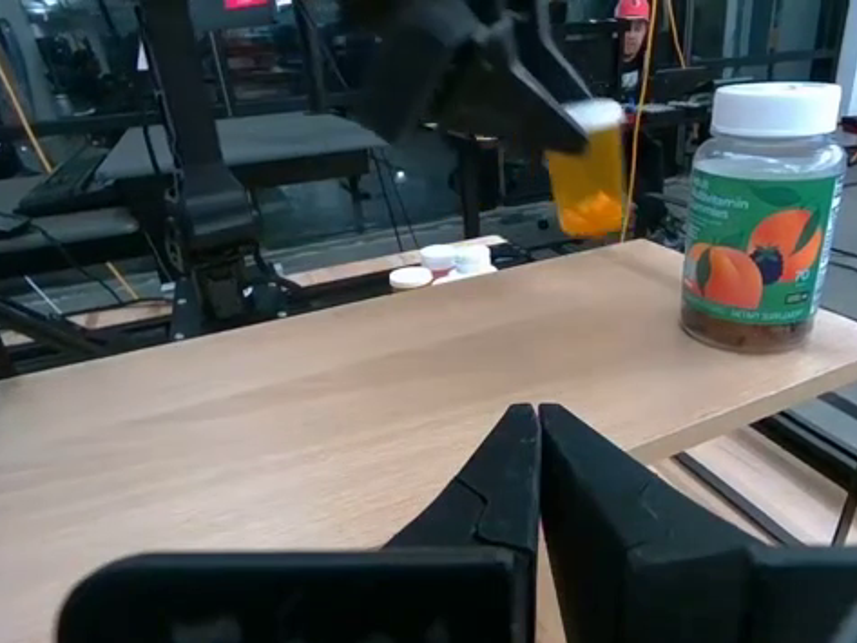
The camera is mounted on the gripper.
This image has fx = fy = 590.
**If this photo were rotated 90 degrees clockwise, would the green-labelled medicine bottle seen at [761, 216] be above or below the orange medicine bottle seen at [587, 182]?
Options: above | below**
below

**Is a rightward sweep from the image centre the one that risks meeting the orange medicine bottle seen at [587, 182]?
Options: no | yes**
yes

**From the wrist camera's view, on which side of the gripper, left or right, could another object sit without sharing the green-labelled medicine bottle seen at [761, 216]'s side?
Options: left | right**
left

